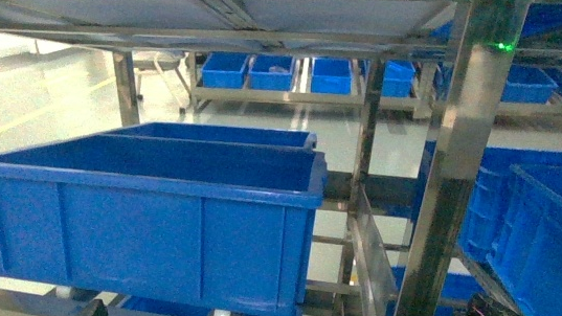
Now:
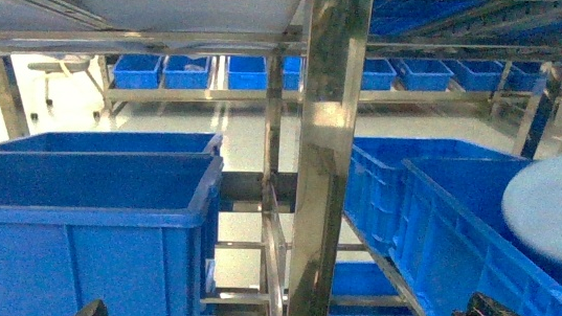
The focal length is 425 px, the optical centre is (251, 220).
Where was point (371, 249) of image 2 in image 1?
[464, 255]
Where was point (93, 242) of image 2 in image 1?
[222, 214]
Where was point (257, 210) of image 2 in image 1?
[343, 210]
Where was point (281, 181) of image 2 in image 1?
[369, 183]
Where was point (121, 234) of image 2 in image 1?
[248, 210]
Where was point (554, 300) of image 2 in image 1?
out of view
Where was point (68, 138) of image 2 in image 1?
[174, 128]
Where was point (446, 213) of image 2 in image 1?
[559, 219]
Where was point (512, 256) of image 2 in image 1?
out of view
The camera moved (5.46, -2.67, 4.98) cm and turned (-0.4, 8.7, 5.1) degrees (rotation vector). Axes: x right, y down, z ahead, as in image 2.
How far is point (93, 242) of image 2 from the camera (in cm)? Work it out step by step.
Same point in image 1: (222, 214)
Lens distortion: small
Without the rotation = (222, 214) rotated by (0.4, -8.7, -5.1) degrees = (155, 216)
Parallax in x = 155 - 93 = 62 px
Pixels from centre = 155 - 251 = -96 px
Depth = (focal length * move right - pixels from centre * move ahead) / parallax = (425 * 5.46 - (-96) * 4.98) / 62 = (2320.5 - (-478.08)) / 62 = 2798.58 / 62 = 45.1 cm
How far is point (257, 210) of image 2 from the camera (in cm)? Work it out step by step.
Same point in image 1: (343, 210)
Lens distortion: small
Without the rotation = (343, 210) rotated by (0.4, -8.7, -5.1) degrees = (276, 202)
Parallax in x = 276 - 257 = 19 px
Pixels from centre = 276 - 251 = 25 px
Depth = (focal length * move right - pixels from centre * move ahead) / parallax = (425 * 5.46 - 25 * 4.98) / 19 = (2320.5 - 124.5) / 19 = 2196 / 19 = 115.6 cm
